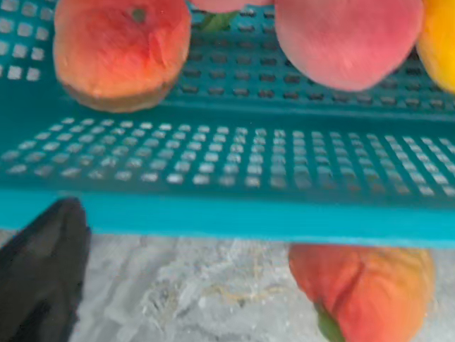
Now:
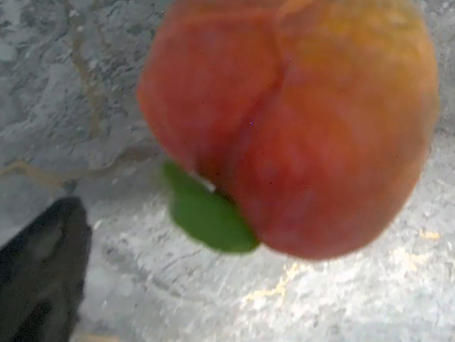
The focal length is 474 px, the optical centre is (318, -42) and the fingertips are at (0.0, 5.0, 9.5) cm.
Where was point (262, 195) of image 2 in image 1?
[349, 320]
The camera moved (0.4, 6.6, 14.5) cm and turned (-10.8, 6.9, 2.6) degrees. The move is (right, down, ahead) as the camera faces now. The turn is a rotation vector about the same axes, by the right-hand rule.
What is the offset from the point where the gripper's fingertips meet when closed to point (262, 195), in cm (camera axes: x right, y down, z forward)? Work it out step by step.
In image 1: (349, 320)
Lens distortion: small
Corrected for the turn = (349, 320) rotated by (10.8, -6.9, -2.6) degrees = (304, 194)
Disparity in x = 304 - 262 = 42 px
Pixels from centre = 304 - 318 = -14 px
Depth = (focal length * move right - pixels from centre * move ahead) / disparity = (474 * 0.4 - (-14) * 14.5) / 42 = (189.6 - (-203)) / 42 = 392.6 / 42 = 9.3 cm
Right of the camera ~ -1.1 cm
Down from the camera ~ 4.4 cm
Offset = (right, down, depth) - fingertips = (-1.1, 4.4, 9.3) - (0.0, 5.0, 9.5) = (-1.1, -0.6, -0.2) cm
Is that point where the fingertips would close? yes
